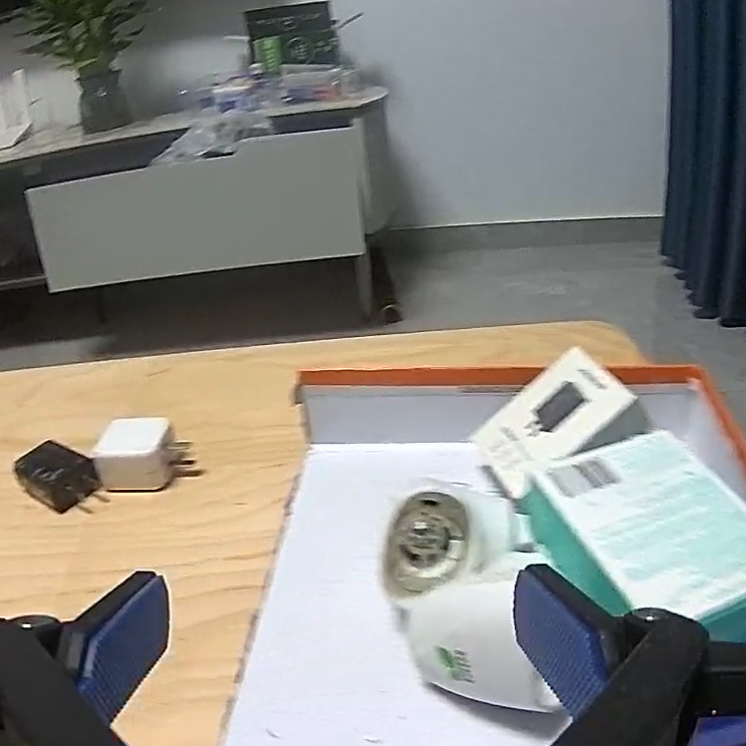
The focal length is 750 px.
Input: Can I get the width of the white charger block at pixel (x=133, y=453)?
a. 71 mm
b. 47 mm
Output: b
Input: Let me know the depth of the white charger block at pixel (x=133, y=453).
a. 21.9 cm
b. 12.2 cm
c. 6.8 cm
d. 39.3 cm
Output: d
